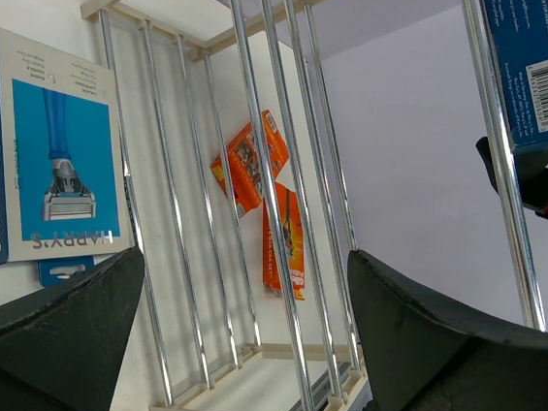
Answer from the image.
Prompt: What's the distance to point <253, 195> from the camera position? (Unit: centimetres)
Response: 59.6 cm

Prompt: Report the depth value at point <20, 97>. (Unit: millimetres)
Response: 304 mm

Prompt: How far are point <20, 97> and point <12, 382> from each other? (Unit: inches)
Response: 12.2 in

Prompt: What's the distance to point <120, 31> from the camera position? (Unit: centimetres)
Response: 44.5 cm

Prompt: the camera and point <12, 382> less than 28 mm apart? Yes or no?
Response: no

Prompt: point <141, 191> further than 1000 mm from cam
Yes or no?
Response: no

